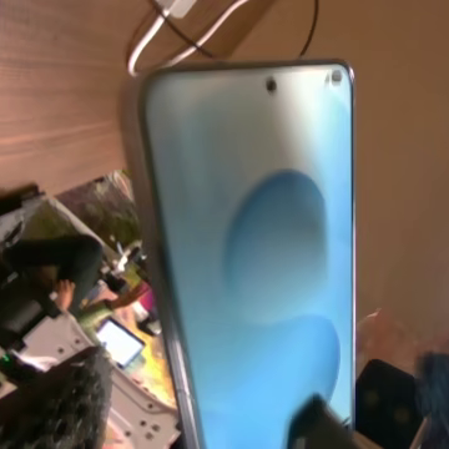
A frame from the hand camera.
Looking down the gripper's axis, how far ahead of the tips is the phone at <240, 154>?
1.8 cm
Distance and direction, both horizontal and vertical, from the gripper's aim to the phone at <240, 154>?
0.6 cm to the left, then 4.7 cm up
